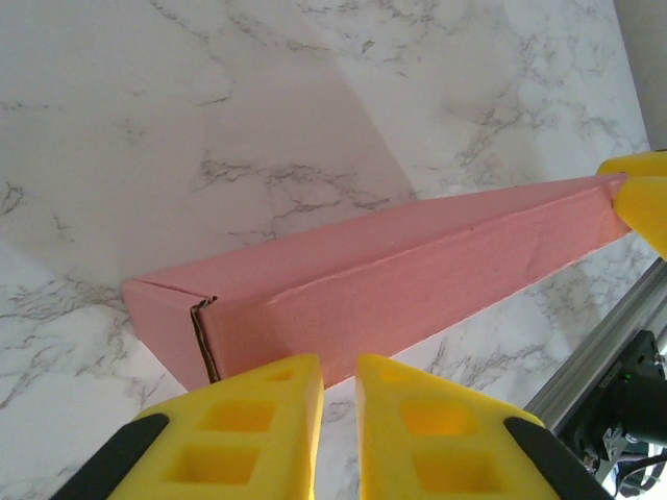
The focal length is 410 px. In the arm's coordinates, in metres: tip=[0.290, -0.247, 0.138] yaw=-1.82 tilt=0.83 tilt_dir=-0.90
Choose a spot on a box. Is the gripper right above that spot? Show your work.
Box: at (417, 271)
Going straight down, the gripper lands at: (194, 330)
Gap right in the picture ~ 0.033 m
Gap up in the picture ~ 0.026 m
Picture right, in the arm's axes = (cos(yaw), sin(yaw)) = (cos(-1.82), sin(-1.82)) = (-0.247, -0.969)
Picture up, in the arm's axes = (-sin(yaw), cos(yaw)) = (0.969, -0.247)
Move = gap right * picture right + gap up * picture up = 0.033 * (-0.247, -0.969) + 0.026 * (0.969, -0.247) = (0.017, -0.038) m
Target = tip + move = (0.290, -0.247) + (0.017, -0.038) = (0.307, -0.285) m
Length of the move = sqrt(0.017**2 + (-0.038)**2) = 0.042 m
Lined up (within 0.02 m)? 0.042 >= 0.02, so no
